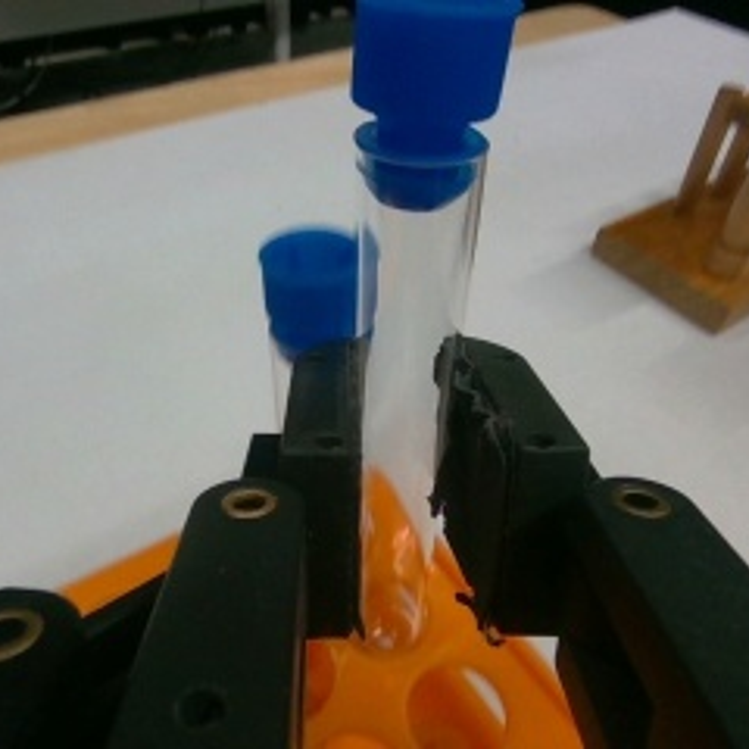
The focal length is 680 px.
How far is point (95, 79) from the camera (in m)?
1.898
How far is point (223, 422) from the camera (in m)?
0.233
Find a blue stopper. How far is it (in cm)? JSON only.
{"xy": [310, 257], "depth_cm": 9.5}
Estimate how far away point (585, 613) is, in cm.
7.3
